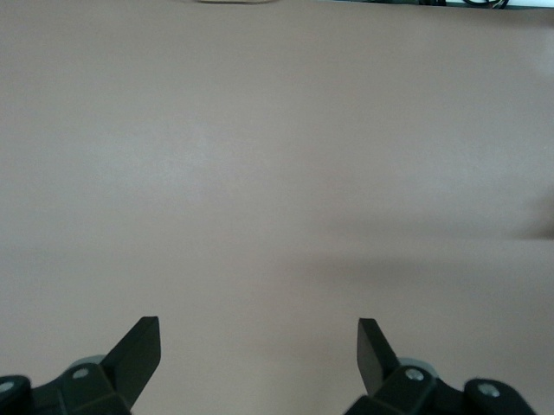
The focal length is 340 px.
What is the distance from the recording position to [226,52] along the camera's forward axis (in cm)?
59.7

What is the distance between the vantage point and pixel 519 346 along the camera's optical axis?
631 mm

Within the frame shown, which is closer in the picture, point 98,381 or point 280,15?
point 98,381

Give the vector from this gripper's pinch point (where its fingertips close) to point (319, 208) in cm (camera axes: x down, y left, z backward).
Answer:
(-6.7, -8.4, -45.2)

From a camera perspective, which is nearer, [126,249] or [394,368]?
[394,368]

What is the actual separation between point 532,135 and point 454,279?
0.299 m

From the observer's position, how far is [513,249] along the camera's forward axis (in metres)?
0.619

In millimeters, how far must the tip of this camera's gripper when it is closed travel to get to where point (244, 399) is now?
567

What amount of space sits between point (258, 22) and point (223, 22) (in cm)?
6.2

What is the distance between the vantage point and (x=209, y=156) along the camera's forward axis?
0.610 metres

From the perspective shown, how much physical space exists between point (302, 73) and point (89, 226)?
0.481 meters

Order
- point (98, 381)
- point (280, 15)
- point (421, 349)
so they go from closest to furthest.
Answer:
point (98, 381)
point (280, 15)
point (421, 349)

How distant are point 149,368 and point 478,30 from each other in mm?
723

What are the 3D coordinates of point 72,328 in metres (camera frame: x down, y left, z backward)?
(0.223, 0.396, -0.634)

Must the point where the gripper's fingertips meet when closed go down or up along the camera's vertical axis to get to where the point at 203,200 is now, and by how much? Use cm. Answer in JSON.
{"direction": "up", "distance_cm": 8.3}

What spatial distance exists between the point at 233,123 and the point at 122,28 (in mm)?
260

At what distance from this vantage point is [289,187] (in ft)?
2.013

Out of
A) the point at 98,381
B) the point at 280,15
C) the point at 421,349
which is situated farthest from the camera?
the point at 421,349

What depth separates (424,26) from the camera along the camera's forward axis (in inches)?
23.31

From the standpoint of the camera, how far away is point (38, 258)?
24.60 inches

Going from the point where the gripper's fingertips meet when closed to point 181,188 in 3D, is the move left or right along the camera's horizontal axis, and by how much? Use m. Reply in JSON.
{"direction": "left", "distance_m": 0.170}

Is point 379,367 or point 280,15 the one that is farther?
point 280,15

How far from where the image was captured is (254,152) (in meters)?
0.609

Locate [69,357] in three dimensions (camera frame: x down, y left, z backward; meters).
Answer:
(0.281, 0.403, -0.638)

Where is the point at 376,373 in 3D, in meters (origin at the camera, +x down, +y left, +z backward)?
(0.058, -0.035, -0.119)

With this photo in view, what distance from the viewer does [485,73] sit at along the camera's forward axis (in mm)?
598

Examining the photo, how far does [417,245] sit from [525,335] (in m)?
0.270
